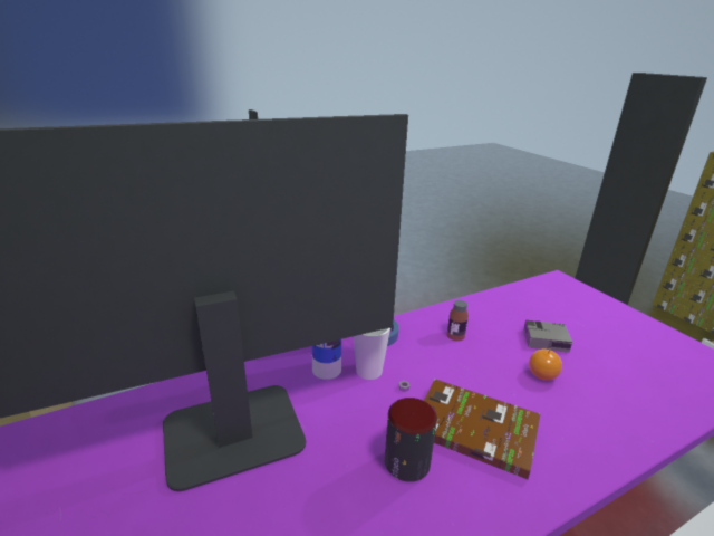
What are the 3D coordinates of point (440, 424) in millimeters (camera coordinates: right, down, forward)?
(144, 271, 767)

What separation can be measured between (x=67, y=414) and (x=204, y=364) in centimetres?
32.7

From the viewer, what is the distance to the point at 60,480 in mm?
675

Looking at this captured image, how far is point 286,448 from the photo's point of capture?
727mm

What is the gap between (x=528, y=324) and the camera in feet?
3.391

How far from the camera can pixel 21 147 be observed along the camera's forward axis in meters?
0.474

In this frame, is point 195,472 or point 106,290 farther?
point 195,472

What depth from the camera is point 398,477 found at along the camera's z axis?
0.685m

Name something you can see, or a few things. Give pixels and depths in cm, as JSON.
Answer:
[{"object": "bottle", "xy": [457, 321], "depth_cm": 99.5}, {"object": "box", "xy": [547, 336], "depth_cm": 99.2}, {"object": "monitor", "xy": [186, 243], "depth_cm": 58.8}, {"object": "book", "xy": [484, 428], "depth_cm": 76.3}]

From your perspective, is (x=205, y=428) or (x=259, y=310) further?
(x=205, y=428)

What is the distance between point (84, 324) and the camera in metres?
0.580

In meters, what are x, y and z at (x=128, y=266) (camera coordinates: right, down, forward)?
(-0.293, -0.002, 0.571)

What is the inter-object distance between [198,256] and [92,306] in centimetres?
14.6

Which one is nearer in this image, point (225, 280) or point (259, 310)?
point (225, 280)

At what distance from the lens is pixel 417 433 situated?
63.8 centimetres

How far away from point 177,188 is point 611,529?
1.547 meters

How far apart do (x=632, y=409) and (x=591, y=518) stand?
2.499 ft

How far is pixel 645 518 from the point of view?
137.5cm
